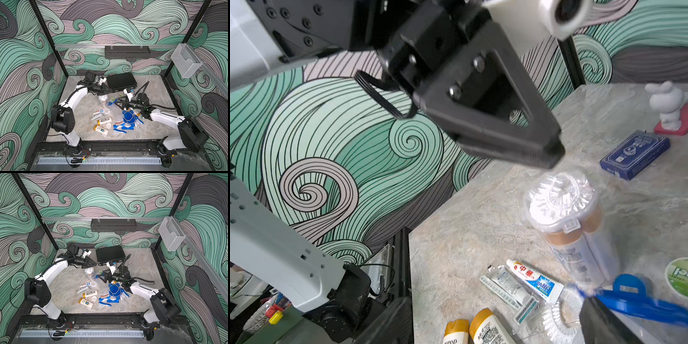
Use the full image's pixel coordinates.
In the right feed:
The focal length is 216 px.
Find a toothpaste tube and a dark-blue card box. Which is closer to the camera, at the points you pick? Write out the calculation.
Toothpaste tube: at (534, 279), depth ≈ 32.0 cm
Dark-blue card box: at (635, 158), depth ≈ 36.9 cm
Depths: 32.0 < 36.9
Closer to the camera: toothpaste tube
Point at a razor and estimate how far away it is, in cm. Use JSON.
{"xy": [510, 292], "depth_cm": 33.0}
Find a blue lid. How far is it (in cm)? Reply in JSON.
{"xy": [643, 301], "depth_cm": 22.7}
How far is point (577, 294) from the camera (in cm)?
28.5
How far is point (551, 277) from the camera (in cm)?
32.4
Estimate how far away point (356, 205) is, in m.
0.63
